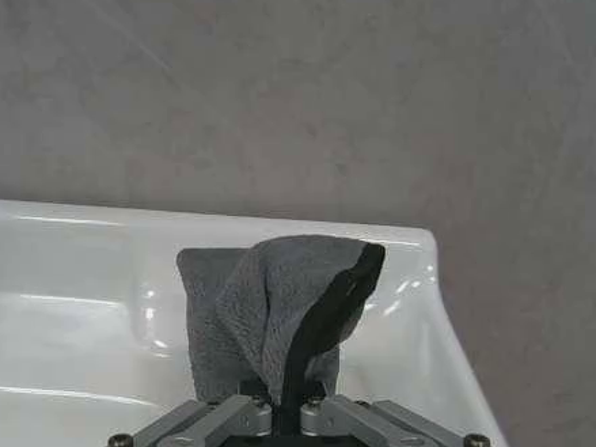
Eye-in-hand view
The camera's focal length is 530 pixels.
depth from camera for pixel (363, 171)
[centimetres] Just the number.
39.1

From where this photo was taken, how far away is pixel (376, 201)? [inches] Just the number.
15.9

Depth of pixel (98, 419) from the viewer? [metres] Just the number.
0.313

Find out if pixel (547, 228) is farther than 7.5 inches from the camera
Yes.

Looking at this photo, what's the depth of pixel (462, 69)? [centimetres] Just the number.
36.1

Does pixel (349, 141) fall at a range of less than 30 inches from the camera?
Yes.

